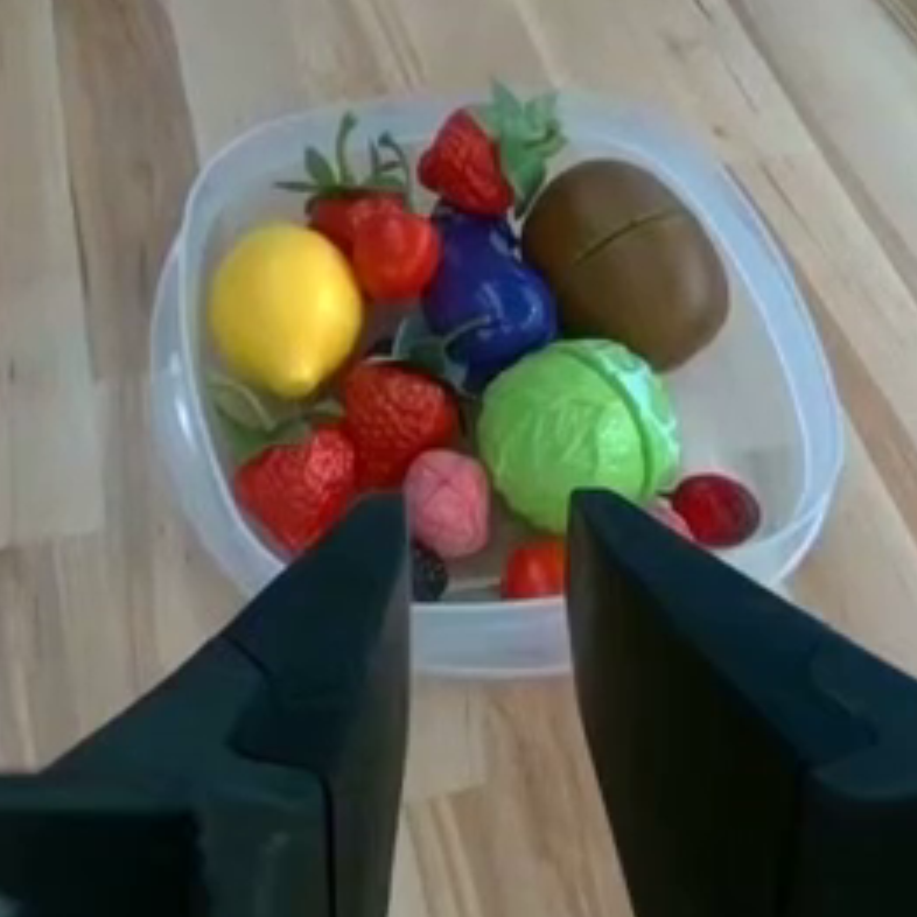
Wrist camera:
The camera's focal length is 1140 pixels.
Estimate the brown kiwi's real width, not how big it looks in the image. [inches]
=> 1.8 in.
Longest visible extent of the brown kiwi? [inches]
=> 2.5 in.
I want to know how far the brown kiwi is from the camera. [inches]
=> 12.2 in.
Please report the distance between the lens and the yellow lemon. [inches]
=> 12.0 in.
